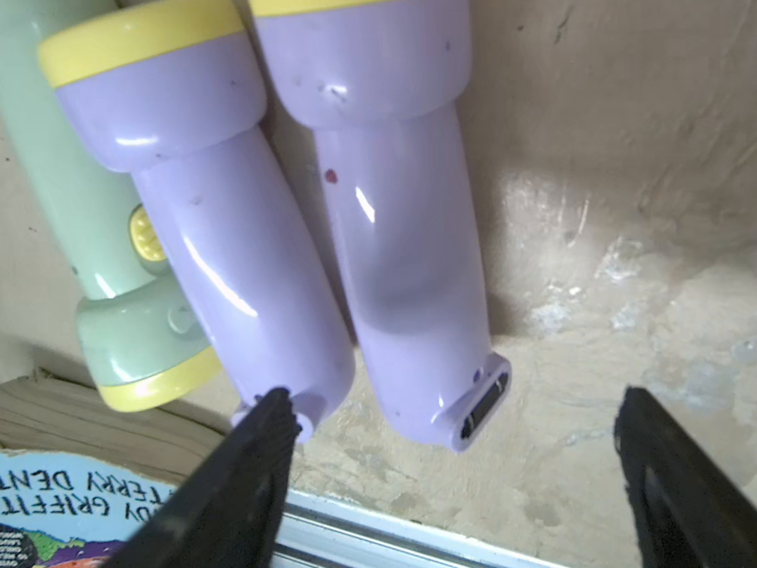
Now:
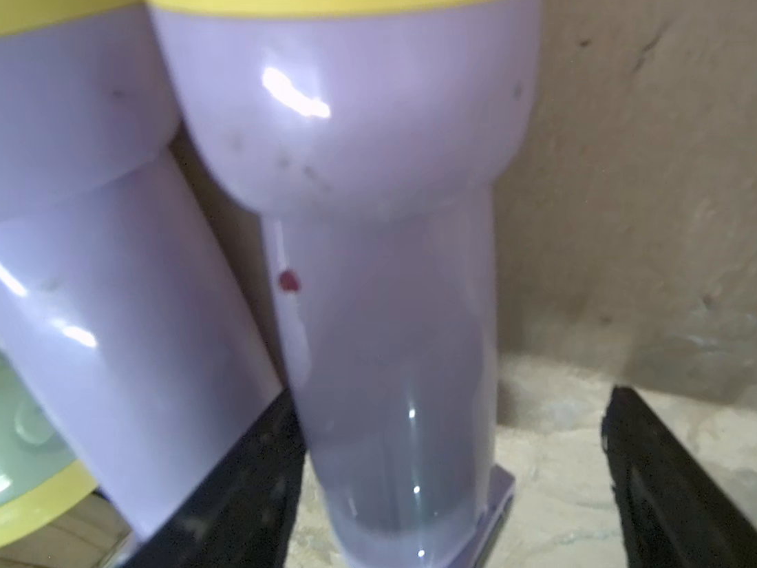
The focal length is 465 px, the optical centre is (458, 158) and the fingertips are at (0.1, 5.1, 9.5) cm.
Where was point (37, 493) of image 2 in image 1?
[179, 369]
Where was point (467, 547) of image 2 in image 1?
[466, 396]
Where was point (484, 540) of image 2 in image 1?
[481, 396]
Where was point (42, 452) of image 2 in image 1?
[184, 340]
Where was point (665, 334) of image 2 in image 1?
[614, 242]
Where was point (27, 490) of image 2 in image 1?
[174, 365]
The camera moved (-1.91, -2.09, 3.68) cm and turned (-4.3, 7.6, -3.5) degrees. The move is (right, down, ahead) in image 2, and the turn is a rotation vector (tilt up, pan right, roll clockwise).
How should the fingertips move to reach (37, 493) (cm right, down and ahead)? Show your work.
In image 1: (179, 369)
Lens distortion: small
With the camera's turn undone = (179, 369) rotated by (4.3, -7.6, 3.5) degrees = (85, 326)
Shift in y = 326 - 493 = -167 px
Pixels from centre = 326 - 158 = 168 px
Depth = (focal length · move down - pixels from centre · move ahead) / shift = (465 · (-2.09) - 168 · 3.68) / (-167) = (-971.85 - 618.24) / (-167) = -1590.09 / (-167) = 9.5 cm
Right of the camera ≈ -8.7 cm
Down from the camera ≈ 6.4 cm
From the fingertips = (right, down, depth) - fingertips = (-8.7, 6.4, 9.5) - (0.1, 5.1, 9.5) = (-8.8, 1.3, 0.0) cm
Would closing now pinch that exact spot? no
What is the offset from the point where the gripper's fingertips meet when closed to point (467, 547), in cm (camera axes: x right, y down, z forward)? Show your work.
In image 1: (466, 396)
Lens distortion: small
With the camera's turn undone = (466, 396) rotated by (4.3, -7.6, 3.5) degrees = (392, 353)
Shift in y = 353 - 547 = -194 px
Pixels from centre = 353 - 158 = 195 px
Depth = (focal length · move down - pixels from centre · move ahead) / shift = (465 · (-2.09) - 195 · 3.68) / (-194) = (-971.85 - 717.6) / (-194) = -1689.45 / (-194) = 8.7 cm
Right of the camera ≈ 0.2 cm
Down from the camera ≈ 6.8 cm
From the fingertips = (right, down, depth) - fingertips = (0.2, 6.8, 8.7) - (0.1, 5.1, 9.5) = (0.1, 1.7, -0.8) cm
Would closing now pinch that exact spot? maybe
